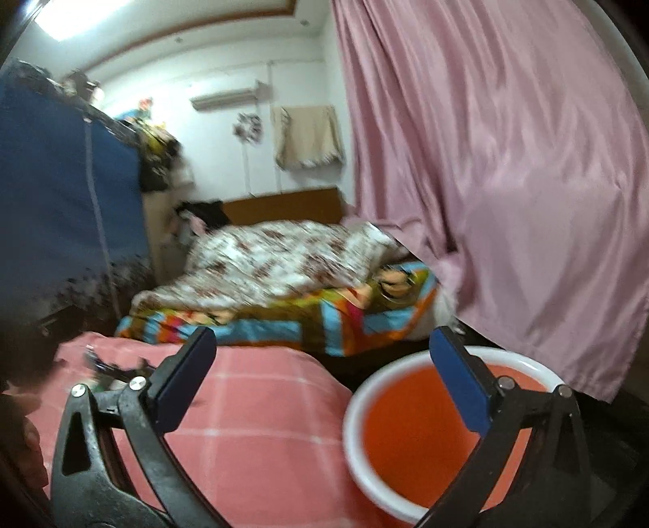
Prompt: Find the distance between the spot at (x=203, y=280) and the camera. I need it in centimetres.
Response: Around 110.7 centimetres.

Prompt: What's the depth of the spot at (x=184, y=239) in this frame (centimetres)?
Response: I'd estimate 210.7 centimetres.

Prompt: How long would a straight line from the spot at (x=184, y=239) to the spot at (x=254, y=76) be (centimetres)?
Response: roughly 204.1 centimetres

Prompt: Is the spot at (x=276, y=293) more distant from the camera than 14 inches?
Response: Yes.

